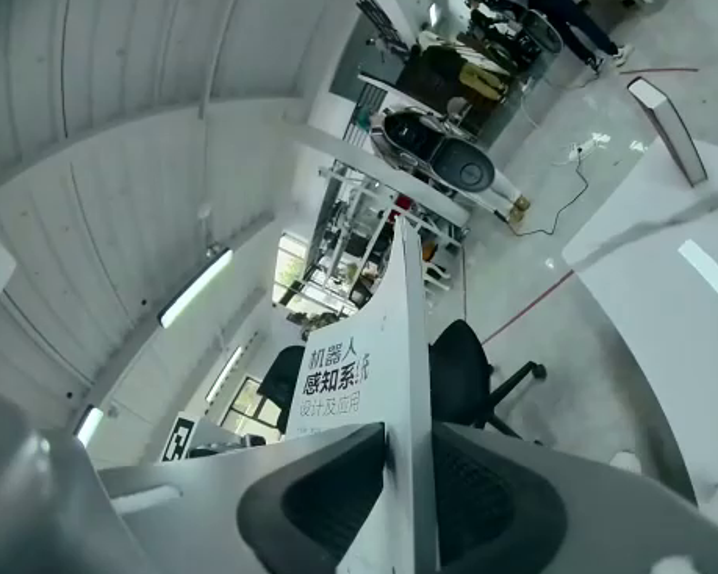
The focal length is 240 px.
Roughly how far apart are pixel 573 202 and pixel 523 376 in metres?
1.163

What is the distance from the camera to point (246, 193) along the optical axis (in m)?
3.191

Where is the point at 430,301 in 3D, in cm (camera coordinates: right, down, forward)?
(88.5, 16.9, 285.0)

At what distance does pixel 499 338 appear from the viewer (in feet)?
4.238

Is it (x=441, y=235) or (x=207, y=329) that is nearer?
(x=441, y=235)

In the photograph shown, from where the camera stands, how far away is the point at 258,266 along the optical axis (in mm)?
4742

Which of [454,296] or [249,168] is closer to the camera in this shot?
[454,296]

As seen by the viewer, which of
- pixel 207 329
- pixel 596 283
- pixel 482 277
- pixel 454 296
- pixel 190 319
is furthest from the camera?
pixel 207 329

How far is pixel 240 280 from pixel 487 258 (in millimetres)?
3994

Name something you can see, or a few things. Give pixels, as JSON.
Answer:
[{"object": "cover", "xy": [365, 383]}]

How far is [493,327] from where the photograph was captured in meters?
1.424

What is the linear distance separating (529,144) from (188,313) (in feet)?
15.524

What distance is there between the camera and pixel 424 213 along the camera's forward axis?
3.133 meters

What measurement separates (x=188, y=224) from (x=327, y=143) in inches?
78.74

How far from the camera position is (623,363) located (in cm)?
49.9

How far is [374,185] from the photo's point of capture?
323.7 cm

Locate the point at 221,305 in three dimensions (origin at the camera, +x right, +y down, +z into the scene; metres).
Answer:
(-2.361, 0.288, 3.922)

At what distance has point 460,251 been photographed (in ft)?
8.896
